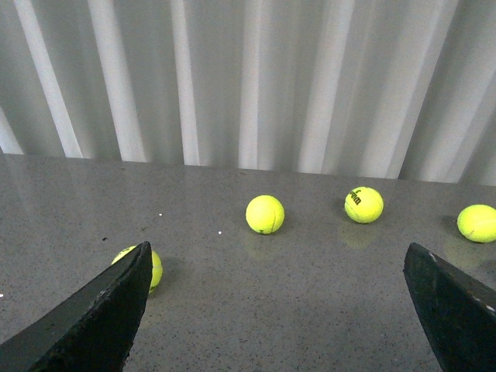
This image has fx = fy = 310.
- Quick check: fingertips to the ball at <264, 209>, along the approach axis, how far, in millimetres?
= 358
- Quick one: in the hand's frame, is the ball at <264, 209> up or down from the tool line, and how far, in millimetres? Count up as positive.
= -219
